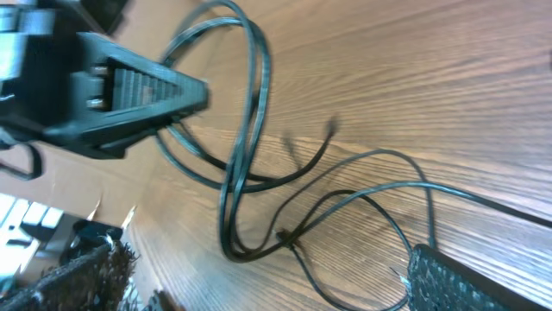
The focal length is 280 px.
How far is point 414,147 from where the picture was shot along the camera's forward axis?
319 millimetres

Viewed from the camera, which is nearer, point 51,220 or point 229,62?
point 229,62

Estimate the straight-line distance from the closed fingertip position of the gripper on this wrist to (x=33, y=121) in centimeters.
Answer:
14.8

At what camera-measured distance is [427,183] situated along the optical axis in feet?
0.953

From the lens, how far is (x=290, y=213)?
411mm

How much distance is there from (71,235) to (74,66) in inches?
149.80

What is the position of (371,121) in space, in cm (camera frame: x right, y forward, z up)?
(13.2, 37.8, 4.4)

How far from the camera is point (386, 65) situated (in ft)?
1.316

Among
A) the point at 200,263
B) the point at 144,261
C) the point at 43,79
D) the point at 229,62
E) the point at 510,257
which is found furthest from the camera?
the point at 229,62

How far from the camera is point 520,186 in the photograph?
0.237 m

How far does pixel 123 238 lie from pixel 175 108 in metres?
0.850

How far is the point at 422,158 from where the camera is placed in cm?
30.7

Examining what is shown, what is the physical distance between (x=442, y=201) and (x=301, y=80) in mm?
343

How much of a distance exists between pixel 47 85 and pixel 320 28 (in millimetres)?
523

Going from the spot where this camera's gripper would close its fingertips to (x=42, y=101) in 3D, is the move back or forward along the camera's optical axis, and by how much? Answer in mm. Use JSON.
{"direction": "forward", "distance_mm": 55}

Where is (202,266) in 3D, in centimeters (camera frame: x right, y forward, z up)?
(-13.1, 51.0, -20.5)

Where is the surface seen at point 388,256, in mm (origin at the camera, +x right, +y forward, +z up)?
(119, 289, -106)

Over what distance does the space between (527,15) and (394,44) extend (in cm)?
14.6

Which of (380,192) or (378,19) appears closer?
(380,192)

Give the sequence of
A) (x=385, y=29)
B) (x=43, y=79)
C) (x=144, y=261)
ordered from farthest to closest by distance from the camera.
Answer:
1. (x=144, y=261)
2. (x=385, y=29)
3. (x=43, y=79)

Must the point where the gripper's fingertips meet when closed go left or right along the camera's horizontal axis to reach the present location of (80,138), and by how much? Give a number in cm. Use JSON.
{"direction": "left", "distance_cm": 11.0}

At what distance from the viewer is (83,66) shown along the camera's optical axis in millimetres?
161

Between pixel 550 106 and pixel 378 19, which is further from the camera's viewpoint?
pixel 378 19

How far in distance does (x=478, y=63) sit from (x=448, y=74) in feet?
0.096

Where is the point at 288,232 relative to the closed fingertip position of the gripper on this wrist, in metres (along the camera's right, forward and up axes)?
(0.021, 0.304, -0.077)

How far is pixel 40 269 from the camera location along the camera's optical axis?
9.753 ft

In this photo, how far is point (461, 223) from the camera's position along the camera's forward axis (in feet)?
0.838
